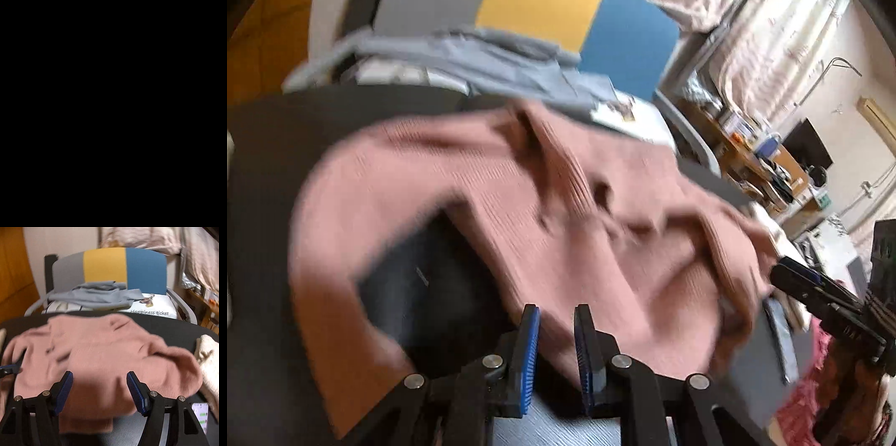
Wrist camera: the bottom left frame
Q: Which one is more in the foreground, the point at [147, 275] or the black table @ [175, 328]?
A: black table @ [175, 328]
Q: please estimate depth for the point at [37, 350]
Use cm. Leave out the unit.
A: 25.2
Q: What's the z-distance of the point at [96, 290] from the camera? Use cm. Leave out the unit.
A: 78.1
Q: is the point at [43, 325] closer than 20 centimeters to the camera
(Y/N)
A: N
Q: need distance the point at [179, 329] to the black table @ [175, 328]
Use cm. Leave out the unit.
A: 2.1
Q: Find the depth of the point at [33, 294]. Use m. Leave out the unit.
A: 1.148
